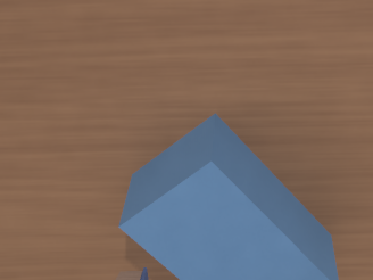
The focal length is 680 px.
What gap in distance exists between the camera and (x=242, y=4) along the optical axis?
0.174 meters

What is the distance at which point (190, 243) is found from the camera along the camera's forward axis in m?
0.182

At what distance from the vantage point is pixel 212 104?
18.9 cm

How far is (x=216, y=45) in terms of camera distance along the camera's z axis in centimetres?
18.0

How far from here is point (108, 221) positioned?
8.35 inches

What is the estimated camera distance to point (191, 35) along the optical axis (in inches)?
7.06

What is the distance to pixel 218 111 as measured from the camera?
19.0 cm
